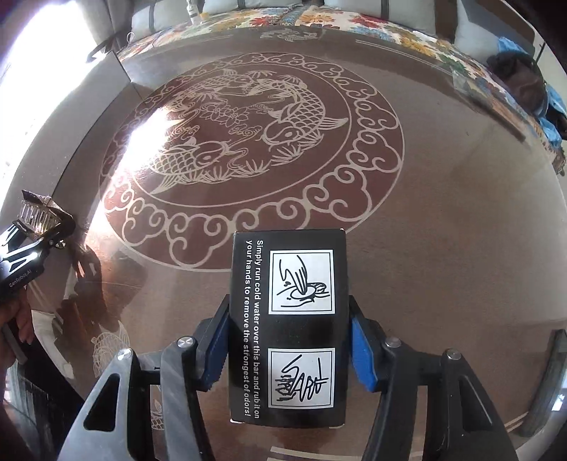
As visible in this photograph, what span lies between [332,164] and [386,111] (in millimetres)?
109

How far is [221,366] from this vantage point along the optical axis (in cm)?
8.4

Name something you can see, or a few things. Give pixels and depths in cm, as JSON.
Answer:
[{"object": "black box", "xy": [287, 326], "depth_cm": 9.7}]

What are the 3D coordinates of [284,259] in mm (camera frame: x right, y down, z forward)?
(-1, 8, 108)

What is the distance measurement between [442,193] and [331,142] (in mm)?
113

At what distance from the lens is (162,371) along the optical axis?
5.7cm

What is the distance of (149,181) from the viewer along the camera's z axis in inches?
7.00

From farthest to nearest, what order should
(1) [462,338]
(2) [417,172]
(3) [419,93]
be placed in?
1. (3) [419,93]
2. (2) [417,172]
3. (1) [462,338]

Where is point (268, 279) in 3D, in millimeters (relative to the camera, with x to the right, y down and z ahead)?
(-9, 18, 105)

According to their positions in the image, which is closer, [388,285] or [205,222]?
[388,285]

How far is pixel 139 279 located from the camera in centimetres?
14.9

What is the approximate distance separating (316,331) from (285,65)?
12.46 inches

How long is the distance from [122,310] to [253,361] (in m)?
0.14

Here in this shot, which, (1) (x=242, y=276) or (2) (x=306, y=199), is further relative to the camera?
(2) (x=306, y=199)

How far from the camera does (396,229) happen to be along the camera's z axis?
15.1 cm

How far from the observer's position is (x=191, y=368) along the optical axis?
0.07 metres

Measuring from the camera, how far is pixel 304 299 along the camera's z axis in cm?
10.1

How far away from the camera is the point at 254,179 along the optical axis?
169mm
